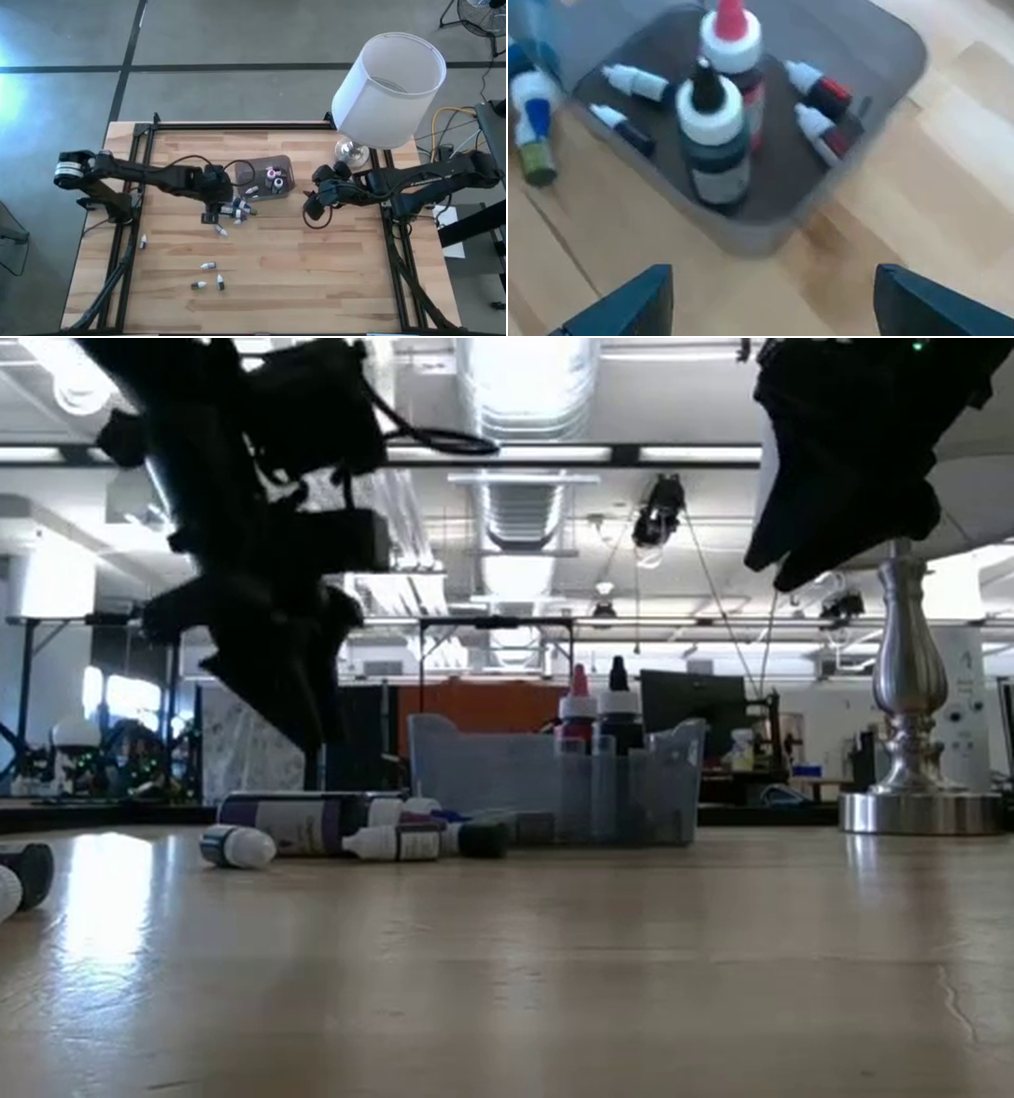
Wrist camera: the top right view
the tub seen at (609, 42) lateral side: left
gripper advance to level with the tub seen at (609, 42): 25.5 cm
